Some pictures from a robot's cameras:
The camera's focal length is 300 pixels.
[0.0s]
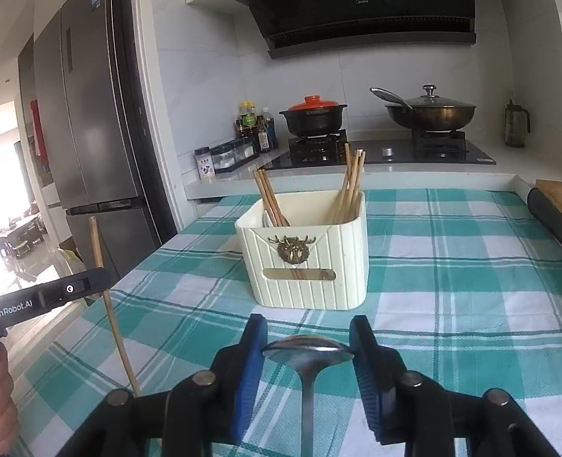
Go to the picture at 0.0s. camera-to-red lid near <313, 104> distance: 97.7 cm
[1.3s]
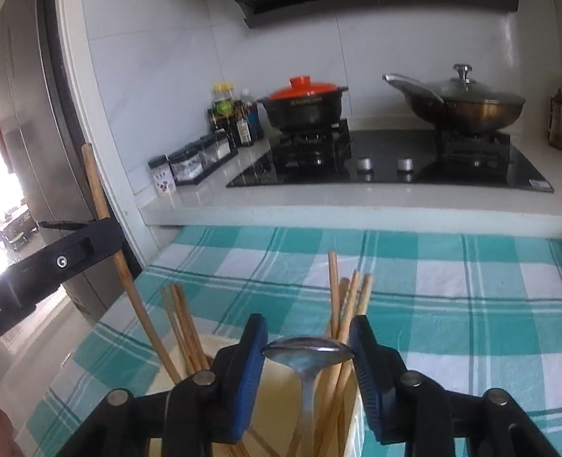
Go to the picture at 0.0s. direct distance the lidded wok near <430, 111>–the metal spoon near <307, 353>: 87.9 cm
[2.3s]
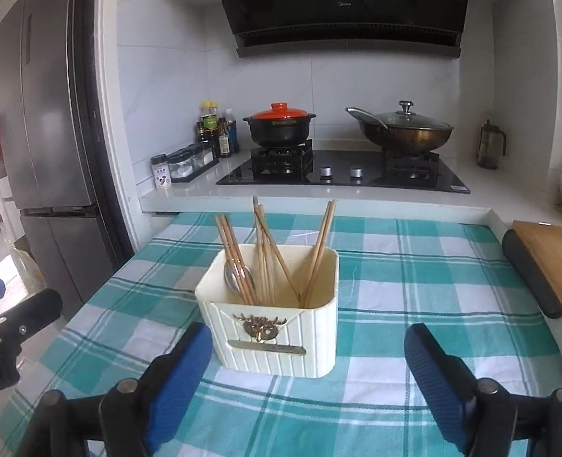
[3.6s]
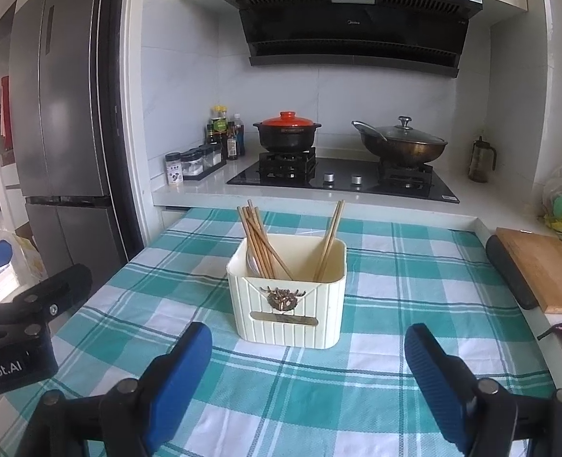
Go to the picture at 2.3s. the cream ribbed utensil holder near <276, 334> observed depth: 31.1 cm
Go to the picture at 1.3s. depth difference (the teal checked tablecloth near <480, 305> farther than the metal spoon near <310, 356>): 21.1 cm
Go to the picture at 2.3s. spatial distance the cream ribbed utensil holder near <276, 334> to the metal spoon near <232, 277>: 12.0 cm
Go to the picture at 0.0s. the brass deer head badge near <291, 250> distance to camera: 35.4 cm
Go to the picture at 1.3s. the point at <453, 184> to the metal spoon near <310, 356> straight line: 53.1 cm
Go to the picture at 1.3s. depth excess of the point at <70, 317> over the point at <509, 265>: 149.2 cm
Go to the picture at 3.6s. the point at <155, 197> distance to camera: 95.7 cm
